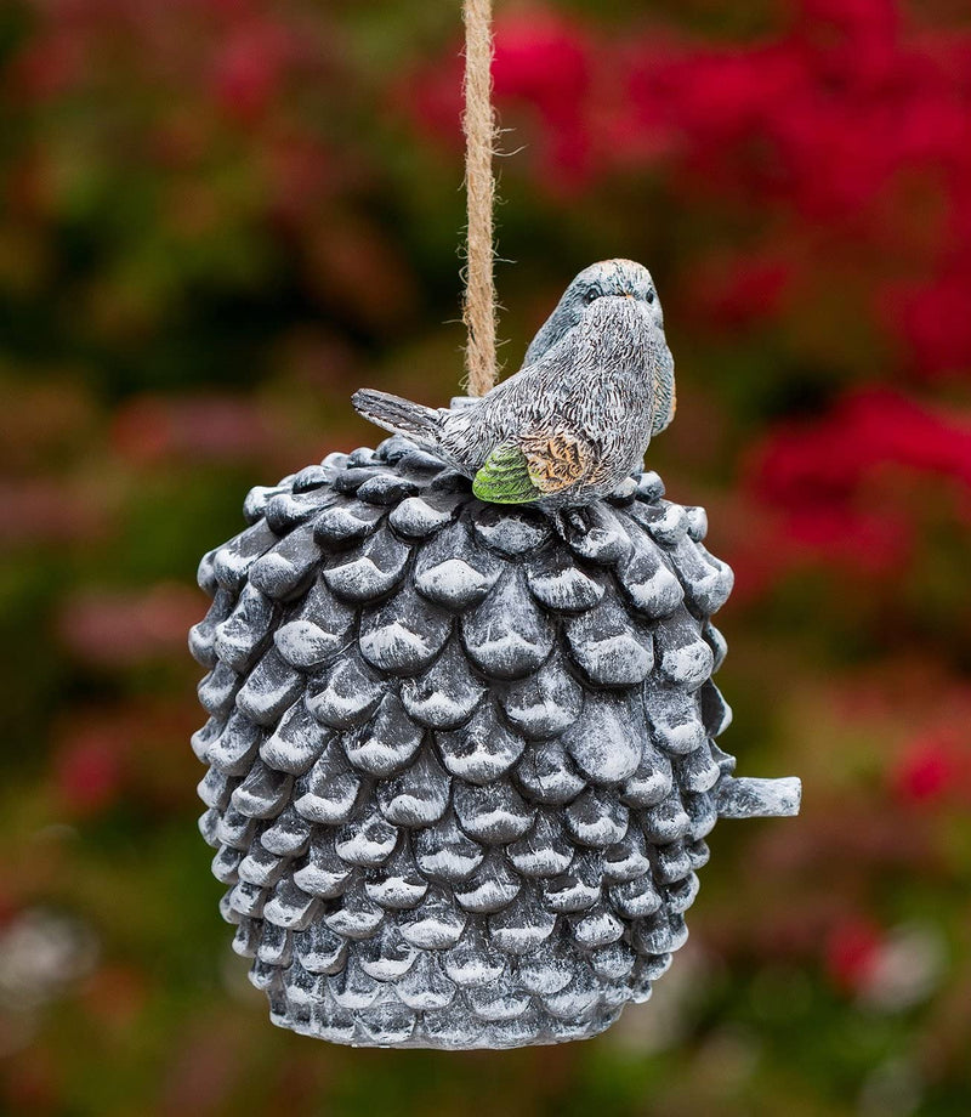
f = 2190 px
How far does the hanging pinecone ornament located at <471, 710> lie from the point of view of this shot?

61.8 centimeters

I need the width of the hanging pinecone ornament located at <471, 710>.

17.8 centimeters

